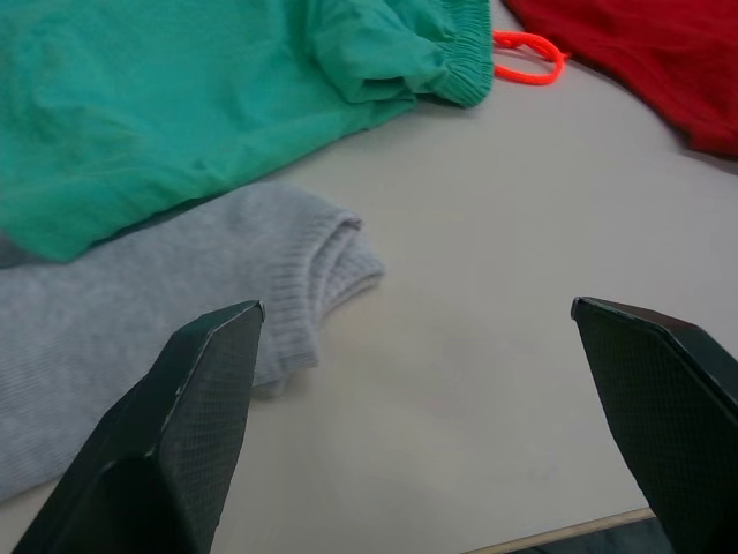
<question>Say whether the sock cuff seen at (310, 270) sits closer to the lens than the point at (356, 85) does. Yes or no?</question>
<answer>Yes.</answer>
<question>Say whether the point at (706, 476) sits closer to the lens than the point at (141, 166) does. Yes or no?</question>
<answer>Yes.</answer>
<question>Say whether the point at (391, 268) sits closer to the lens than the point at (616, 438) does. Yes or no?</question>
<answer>No.</answer>
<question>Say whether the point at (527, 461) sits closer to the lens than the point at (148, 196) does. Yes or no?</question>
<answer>Yes.</answer>
